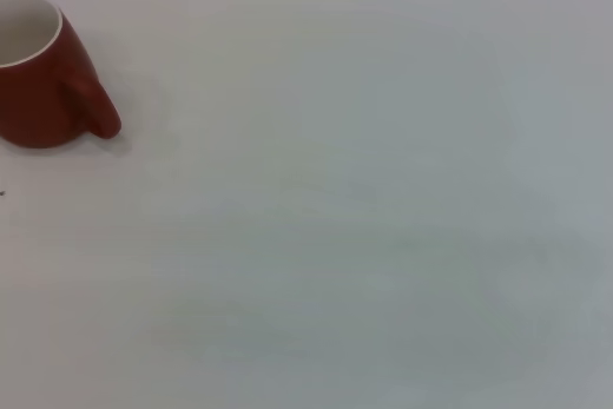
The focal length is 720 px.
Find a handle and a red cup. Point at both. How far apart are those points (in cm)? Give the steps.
Handle: at (103, 123), depth ≈ 55.5 cm
Red cup: at (53, 99), depth ≈ 53.0 cm
Gap across the image ≈ 2.9 cm
Depth gap = 55.5 - 53.0 = 2.5 cm
Straight-line distance = √(gap across the image² + depth gap²) = √(2.9² + 2.5²) = 3.8 cm
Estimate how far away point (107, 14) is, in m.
0.65
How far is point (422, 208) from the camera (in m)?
0.56
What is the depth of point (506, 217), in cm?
55.8
